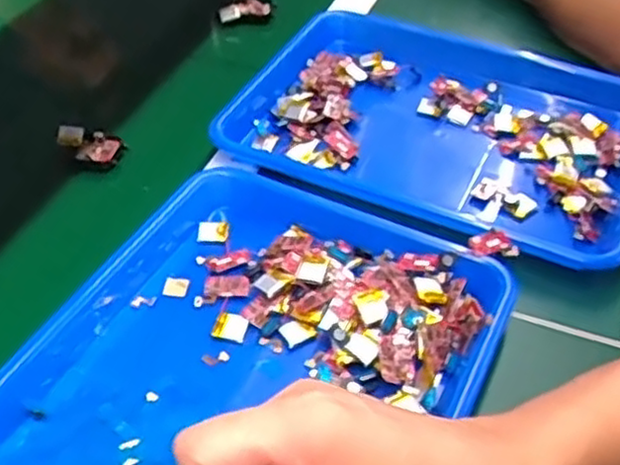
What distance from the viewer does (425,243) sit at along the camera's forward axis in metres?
0.493

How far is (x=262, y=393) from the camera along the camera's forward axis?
16.94 inches

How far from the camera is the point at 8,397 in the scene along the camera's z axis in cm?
41.1

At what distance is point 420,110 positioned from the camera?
0.639 m

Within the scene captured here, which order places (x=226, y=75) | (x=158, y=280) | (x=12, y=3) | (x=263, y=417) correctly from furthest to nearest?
(x=12, y=3), (x=226, y=75), (x=158, y=280), (x=263, y=417)

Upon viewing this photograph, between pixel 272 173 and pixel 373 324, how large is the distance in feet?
0.563

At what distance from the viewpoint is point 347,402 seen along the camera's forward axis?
242mm

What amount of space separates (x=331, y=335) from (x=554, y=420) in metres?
0.171

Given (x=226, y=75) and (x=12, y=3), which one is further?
(x=12, y=3)

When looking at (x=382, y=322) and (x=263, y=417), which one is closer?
(x=263, y=417)

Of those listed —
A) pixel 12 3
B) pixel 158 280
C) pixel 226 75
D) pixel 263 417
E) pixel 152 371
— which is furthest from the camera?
pixel 12 3

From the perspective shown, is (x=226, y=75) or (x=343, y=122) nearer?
(x=343, y=122)

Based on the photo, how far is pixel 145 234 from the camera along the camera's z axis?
53.5cm

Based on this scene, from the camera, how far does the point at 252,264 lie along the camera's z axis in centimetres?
49.6

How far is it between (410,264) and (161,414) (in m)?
0.194

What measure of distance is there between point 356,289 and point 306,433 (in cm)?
23.4

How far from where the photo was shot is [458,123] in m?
0.629

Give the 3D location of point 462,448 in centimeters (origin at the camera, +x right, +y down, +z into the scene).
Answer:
(5.5, 7.9, 25.3)

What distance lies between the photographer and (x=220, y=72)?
0.742 meters

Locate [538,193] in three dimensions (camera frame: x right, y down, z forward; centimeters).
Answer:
(17.8, -3.0, 55.7)

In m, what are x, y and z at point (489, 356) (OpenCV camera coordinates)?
(0.113, 0.079, 0.443)

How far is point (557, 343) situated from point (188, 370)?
24.5 centimetres

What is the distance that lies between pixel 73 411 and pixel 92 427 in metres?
0.017
